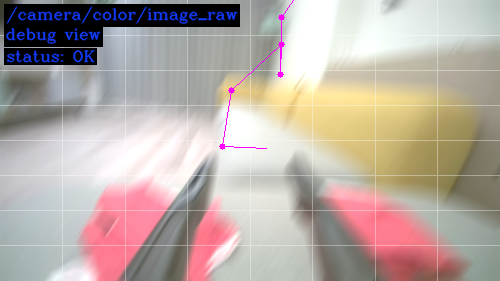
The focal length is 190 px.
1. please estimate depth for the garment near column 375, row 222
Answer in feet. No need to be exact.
1 ft.
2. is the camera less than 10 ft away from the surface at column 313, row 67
Yep.
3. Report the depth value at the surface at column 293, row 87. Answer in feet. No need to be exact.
6 ft.
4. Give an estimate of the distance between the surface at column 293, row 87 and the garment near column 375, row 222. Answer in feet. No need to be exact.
6 ft.
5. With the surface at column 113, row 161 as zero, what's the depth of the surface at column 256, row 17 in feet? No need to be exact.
7 ft.
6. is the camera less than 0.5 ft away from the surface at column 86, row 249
Nope.
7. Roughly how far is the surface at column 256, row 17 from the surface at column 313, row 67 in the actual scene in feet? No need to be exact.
7 ft.
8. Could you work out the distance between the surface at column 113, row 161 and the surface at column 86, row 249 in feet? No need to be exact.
4 ft.
